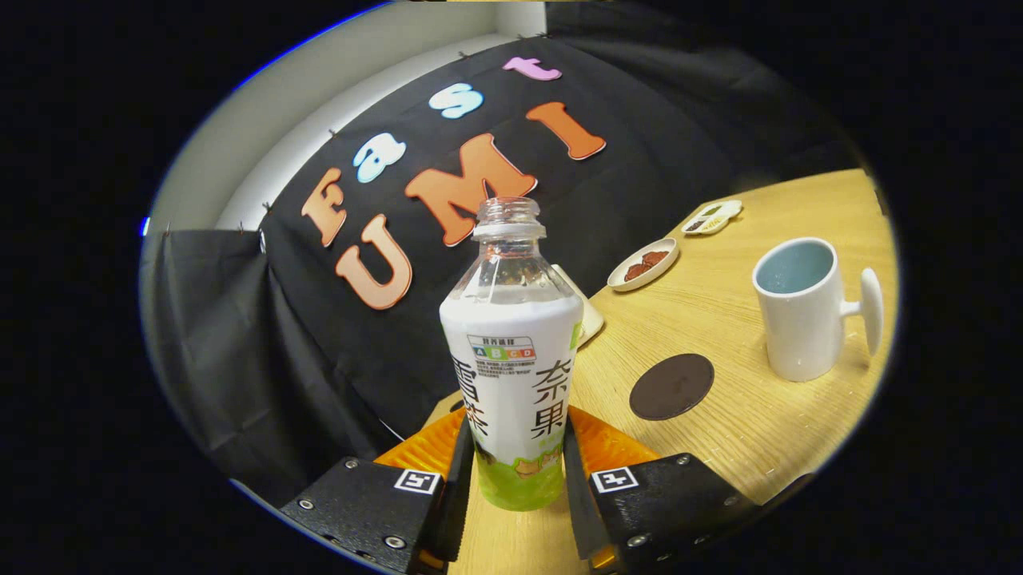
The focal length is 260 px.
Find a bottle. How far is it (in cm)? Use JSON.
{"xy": [511, 359], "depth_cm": 8.5}
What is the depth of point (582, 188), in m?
0.682
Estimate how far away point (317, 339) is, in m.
0.769
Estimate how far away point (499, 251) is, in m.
0.095
